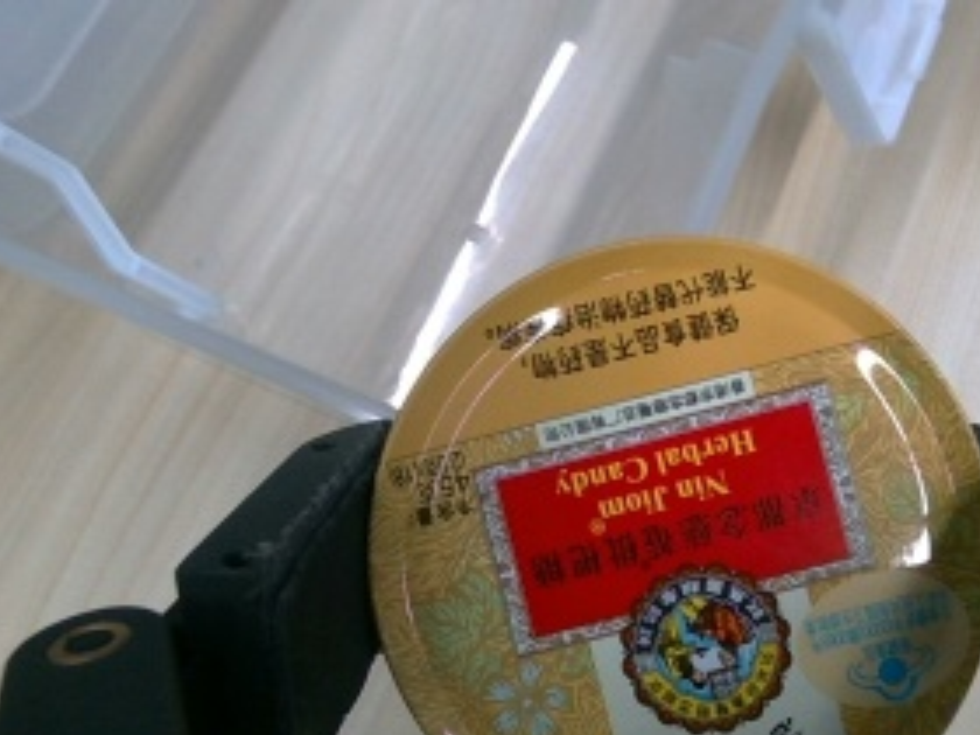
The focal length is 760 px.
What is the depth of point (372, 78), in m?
0.270
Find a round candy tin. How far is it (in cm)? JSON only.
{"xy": [680, 537], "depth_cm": 8.0}
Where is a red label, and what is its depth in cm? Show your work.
Pixel: (708, 498)
Opposite edges: (517, 559), (829, 481)
Size in the image = sqrt((829 - 517)**2 + (559 - 481)**2) = 322 px
True size ~ 3.4 cm
Distance = focal length * true size / size in the image = 760 * 3.4 / 322 = 8.0 cm
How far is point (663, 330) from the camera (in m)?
0.081
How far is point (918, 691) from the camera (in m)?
0.080
